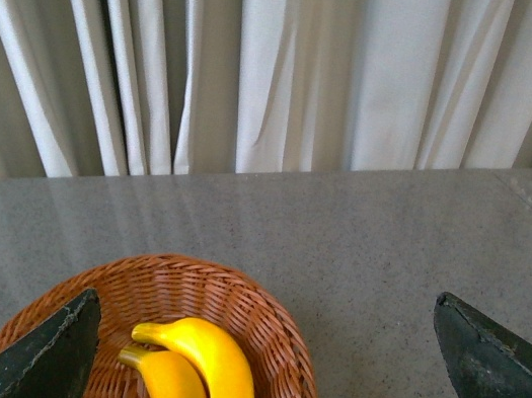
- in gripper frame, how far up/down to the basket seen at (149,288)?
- down: 17.9 cm
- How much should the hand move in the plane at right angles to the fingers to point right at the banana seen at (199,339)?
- left: 3.6 cm; down: 17.9 cm
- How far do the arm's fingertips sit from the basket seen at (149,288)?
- 29.2 cm
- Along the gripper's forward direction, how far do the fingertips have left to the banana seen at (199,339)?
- 15.2 cm
